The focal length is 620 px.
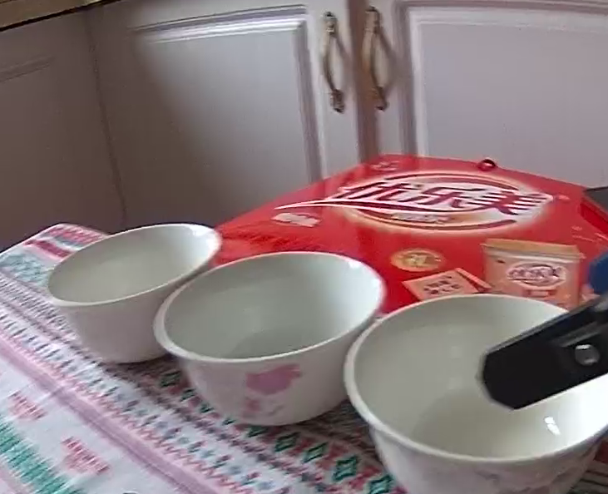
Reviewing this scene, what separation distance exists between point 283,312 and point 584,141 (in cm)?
51.0

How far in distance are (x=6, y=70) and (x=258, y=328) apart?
3.204 ft

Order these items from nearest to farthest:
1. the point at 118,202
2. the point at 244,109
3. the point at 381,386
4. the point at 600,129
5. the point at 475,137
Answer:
the point at 381,386 → the point at 600,129 → the point at 475,137 → the point at 244,109 → the point at 118,202

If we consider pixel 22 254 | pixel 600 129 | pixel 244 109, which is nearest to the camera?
pixel 22 254

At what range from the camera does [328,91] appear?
2.828 feet

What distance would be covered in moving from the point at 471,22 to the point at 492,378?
2.152 feet

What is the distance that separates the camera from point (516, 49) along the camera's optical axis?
0.690 m

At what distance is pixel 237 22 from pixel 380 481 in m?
0.829

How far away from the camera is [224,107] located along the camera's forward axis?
101.7 centimetres

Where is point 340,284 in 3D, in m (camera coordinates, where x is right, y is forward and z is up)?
(0.019, 0.324, -0.019)

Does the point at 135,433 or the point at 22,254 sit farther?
the point at 22,254

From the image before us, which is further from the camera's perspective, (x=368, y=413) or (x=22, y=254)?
(x=22, y=254)

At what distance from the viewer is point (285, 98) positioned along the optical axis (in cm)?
92.4

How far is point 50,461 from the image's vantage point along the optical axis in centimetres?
28.1

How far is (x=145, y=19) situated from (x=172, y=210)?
38.7 centimetres

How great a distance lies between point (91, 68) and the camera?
1193 mm

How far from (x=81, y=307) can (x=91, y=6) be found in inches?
40.16

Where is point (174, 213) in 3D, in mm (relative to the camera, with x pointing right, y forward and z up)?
(-259, 1228, 72)

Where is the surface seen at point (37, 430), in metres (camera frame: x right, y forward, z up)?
(-0.148, 0.306, -0.094)

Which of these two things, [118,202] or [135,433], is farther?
[118,202]

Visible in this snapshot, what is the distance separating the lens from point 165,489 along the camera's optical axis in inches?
10.08

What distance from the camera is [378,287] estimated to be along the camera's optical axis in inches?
11.53

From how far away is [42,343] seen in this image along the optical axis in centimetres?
39.4
